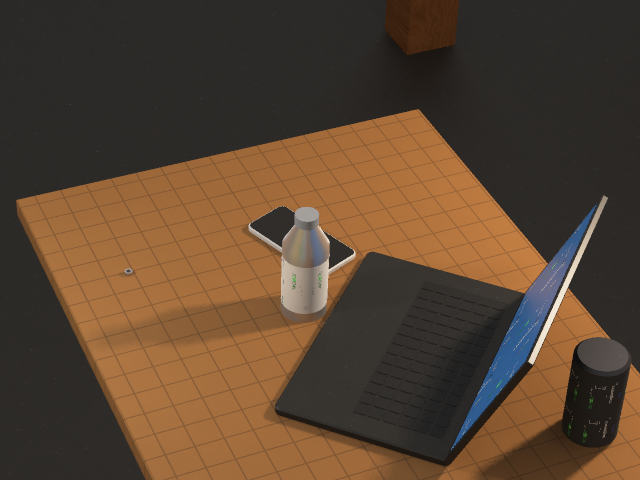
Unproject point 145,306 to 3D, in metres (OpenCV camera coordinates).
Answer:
(-0.222, 0.085, 2.193)

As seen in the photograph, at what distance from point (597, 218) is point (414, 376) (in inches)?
11.44

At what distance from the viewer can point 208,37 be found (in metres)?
4.47

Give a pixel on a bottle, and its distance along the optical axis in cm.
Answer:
(305, 268), 212.2 cm

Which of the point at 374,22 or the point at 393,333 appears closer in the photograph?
the point at 393,333

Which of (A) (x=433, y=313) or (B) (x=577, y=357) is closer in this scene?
(B) (x=577, y=357)

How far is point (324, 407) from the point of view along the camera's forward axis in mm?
2043

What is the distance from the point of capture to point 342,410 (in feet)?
6.69

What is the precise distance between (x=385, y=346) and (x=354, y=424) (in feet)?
0.47

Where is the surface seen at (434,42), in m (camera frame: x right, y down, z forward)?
(0.295, -0.509, 4.439)

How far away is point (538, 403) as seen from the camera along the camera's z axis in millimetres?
2078

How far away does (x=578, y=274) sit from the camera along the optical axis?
3.76 meters

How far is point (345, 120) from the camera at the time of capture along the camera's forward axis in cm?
419.4

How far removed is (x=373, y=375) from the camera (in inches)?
82.19

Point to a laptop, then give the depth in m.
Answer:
(426,351), 2.124 m

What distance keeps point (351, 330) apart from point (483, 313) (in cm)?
17.2

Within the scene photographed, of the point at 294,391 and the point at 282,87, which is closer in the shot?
the point at 294,391

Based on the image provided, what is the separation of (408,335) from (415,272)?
125 mm

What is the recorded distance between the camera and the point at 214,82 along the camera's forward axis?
430.5cm
